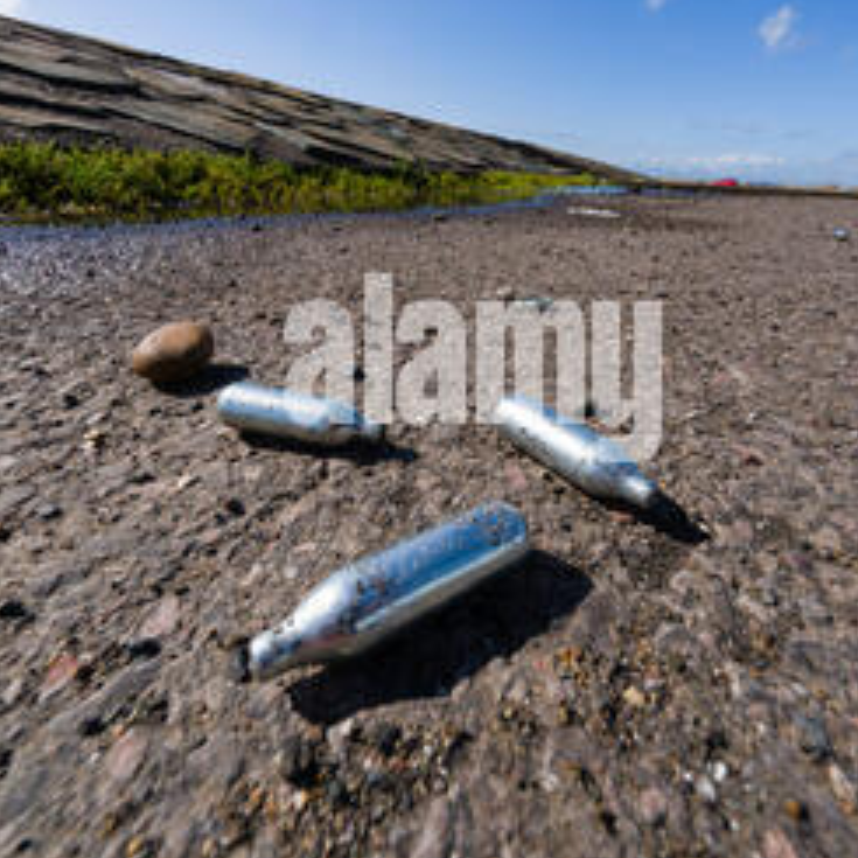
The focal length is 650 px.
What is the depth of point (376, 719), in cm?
11.5
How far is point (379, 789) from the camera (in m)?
0.10
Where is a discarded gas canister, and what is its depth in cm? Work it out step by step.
Position in the image: (390, 590)
Edges: (246, 667), (523, 523)
Span in pixels = sqrt((523 - 246)^2 + (667 - 523)^2) = 312 px
Actual span ≈ 6.0 cm
Distance = focal length * actual span / span in pixels = 650 * 6.0 / 312 = 12.5 cm
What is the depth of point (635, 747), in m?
0.11
